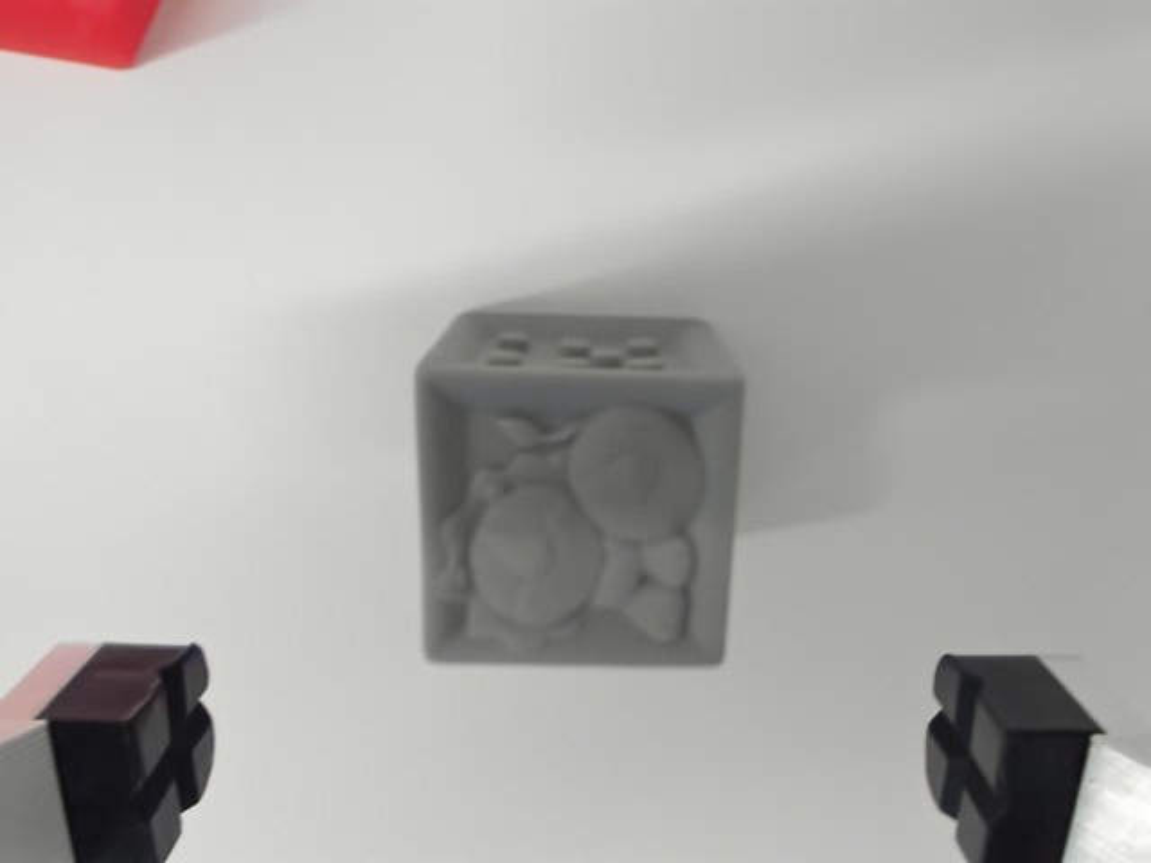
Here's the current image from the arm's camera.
is the grey cube at (581, 432) thinner than 8.5 cm across
1. No
2. Yes
2. Yes
